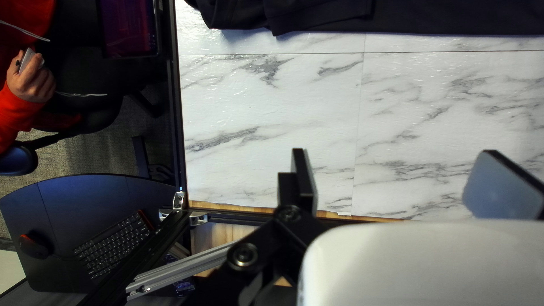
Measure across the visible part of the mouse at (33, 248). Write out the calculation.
True size ~ 9.8 cm
Opposite edges: (18, 239), (46, 257)
Size in pixels = sqrt((46 - 18)**2 + (257 - 239)**2) = 33 px
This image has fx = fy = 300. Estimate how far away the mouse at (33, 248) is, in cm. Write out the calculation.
Depth = focal length * true size / size in pixels = 300 * 9.8 / 33 = 89.1 cm
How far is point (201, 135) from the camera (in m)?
0.541
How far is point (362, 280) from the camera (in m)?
0.067
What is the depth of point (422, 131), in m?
0.477
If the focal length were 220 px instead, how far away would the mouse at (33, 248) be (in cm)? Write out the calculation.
Depth = focal length * true size / size in pixels = 220 * 9.8 / 33 = 65.3 cm
